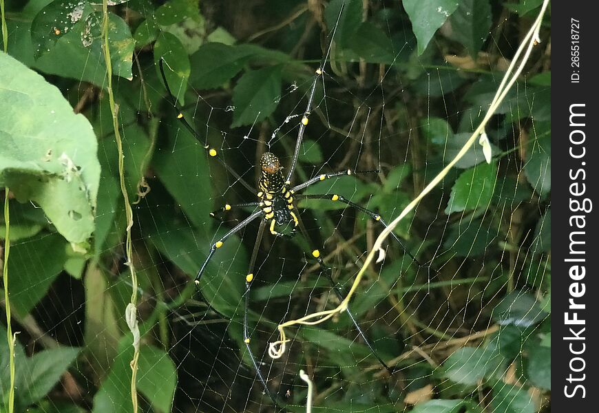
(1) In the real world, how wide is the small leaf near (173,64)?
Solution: 15mm
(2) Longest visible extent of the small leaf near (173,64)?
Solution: 33mm
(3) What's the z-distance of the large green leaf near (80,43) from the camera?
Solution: 295mm
